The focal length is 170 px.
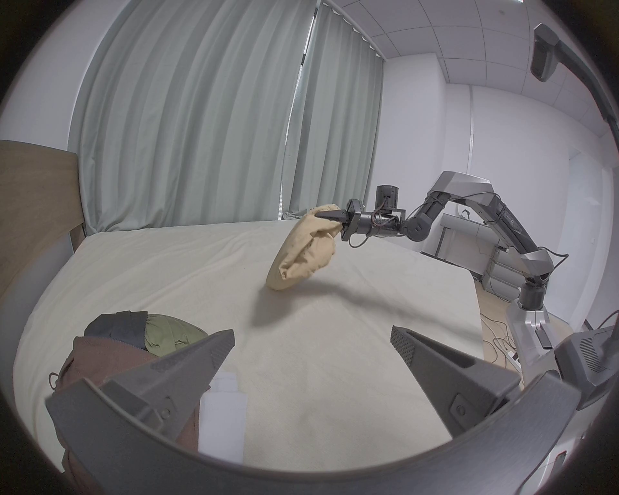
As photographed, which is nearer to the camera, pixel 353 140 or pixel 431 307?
pixel 431 307

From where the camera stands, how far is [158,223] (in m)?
0.808

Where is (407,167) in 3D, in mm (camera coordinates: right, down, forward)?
(1228, -1007, 1794)

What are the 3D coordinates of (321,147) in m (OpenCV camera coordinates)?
(0.121, -0.955, 1.449)

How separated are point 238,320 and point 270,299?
11.0 cm

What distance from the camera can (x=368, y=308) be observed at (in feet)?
1.475

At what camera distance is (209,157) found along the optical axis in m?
0.913

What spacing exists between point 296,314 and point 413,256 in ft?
2.995

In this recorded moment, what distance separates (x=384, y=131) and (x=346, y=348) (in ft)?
8.179

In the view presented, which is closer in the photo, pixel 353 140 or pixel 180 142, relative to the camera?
pixel 180 142

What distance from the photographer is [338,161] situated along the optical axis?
1681mm

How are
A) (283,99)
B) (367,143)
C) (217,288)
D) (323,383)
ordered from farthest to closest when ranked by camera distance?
(367,143)
(283,99)
(217,288)
(323,383)

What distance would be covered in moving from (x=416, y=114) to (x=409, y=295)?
92.12 inches

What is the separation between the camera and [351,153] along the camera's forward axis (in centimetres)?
175.9

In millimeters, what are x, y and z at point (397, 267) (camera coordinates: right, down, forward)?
(434, 97, 763)

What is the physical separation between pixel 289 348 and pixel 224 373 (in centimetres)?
13.2

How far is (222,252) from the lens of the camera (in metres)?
0.648

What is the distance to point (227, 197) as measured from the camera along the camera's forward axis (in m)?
1.100

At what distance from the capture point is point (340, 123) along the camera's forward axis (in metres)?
1.477

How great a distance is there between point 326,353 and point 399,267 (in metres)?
0.624

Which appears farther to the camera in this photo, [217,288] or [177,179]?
[177,179]

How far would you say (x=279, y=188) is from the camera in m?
1.355

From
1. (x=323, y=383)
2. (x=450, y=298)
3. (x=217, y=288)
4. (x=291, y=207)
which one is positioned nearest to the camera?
(x=323, y=383)
